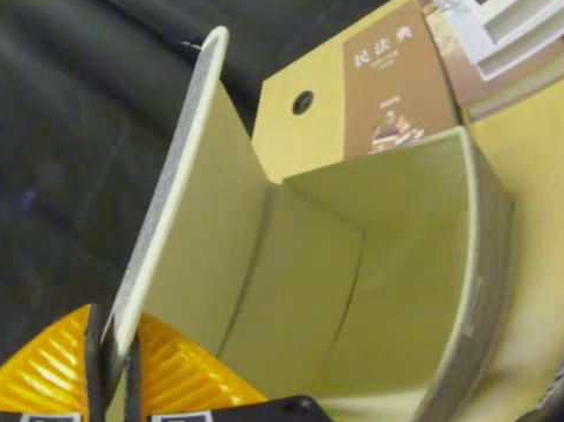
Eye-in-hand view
Compute the depth of the spot at <49, 217> in camera coordinates. Measure in centimetres.
=> about 69.4 centimeters
Which one is more in the foreground, the spot at <340, 82> or the spot at <103, 209>?
=> the spot at <340, 82>
Let me know the depth of the spot at <297, 64>. Measure in centimetres.
=> about 79.6 centimeters
what depth is the spot at <54, 245> at
Measure in centimetres.
=> about 69.5 centimeters
How far is the spot at <297, 64> to the spot at <210, 16>, in centimetres?
=> about 29.6 centimeters
Estimate the distance that separates the spot at <54, 245> and the spot at <328, 88>. Measure in centimetres.
=> about 66.2 centimeters
How do the spot at <328, 88> and the spot at <210, 16> compare, which is closer to the camera?
=> the spot at <328, 88>
